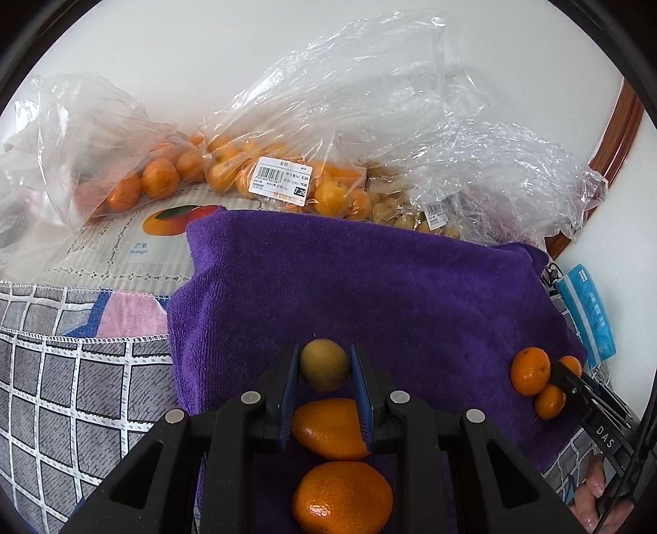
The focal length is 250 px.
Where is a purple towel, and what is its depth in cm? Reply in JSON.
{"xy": [370, 288], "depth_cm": 18.3}
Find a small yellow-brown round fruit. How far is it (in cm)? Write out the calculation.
Position in the image: (325, 364)
Opposite edges: (304, 347), (343, 383)
Size in the image = sqrt((343 - 304)**2 + (383 - 347)**2) = 53 px
Real size ~ 2.3 cm
Depth = focal length * real size / size in the image = 250 * 2.3 / 53 = 10.8 cm
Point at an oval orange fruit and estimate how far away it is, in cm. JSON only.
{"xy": [329, 427], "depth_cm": 9.6}
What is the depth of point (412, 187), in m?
0.213
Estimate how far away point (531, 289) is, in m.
0.221
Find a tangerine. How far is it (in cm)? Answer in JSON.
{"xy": [343, 497], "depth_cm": 6.9}
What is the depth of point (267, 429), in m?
0.065
